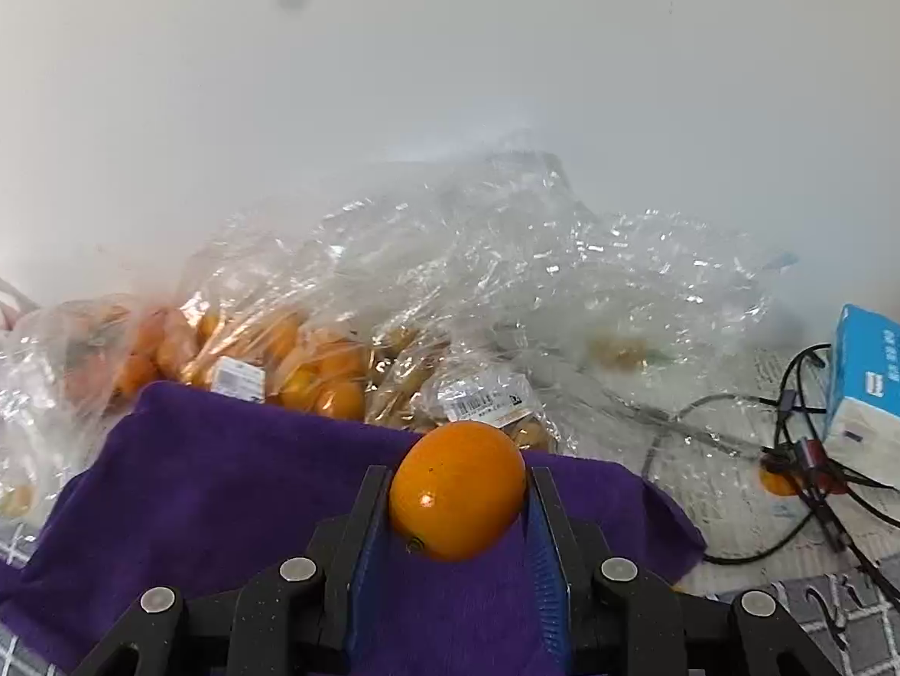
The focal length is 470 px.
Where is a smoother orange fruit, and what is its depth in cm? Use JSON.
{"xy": [459, 487], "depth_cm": 10.0}
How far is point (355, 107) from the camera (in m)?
0.297
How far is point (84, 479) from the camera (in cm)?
23.5
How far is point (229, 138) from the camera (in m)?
0.315
